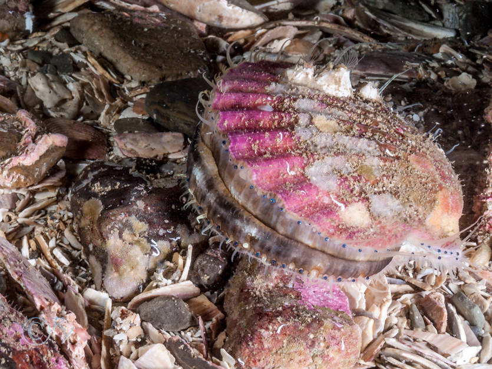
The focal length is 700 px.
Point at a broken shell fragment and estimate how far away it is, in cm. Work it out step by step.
Pixel: (79, 138)
Edge pixels: (46, 120), (105, 154)
Apparent size = sqrt((105 - 46)**2 + (154 - 120)**2) = 68 px
True size ~ 2.8 cm
Depth = focal length * true size / apparent size = 700 * 2.8 / 68 = 28.8 cm
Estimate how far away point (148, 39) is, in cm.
33.1
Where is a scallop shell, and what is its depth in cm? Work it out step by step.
Pixel: (320, 174)
Edge pixels: (202, 125), (456, 231)
Apparent size = sqrt((456 - 202)**2 + (231 - 125)**2) = 275 px
True size ~ 8.6 cm
Depth = focal length * true size / apparent size = 700 * 8.6 / 275 = 21.9 cm
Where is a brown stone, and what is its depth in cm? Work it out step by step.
Pixel: (129, 222)
Edge pixels: (124, 300), (131, 162)
Apparent size = sqrt((131 - 124)**2 + (300 - 162)**2) = 138 px
True size ~ 5.0 cm
Depth = focal length * true size / apparent size = 700 * 5.0 / 138 = 25.4 cm
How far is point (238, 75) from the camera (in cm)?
23.9
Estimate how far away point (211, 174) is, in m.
0.228
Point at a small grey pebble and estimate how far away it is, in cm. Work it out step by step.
Pixel: (167, 313)
Edge pixels: (138, 307), (195, 319)
Apparent size = sqrt((195 - 138)**2 + (319 - 307)**2) = 58 px
True size ~ 1.9 cm
Depth = focal length * true size / apparent size = 700 * 1.9 / 58 = 22.9 cm
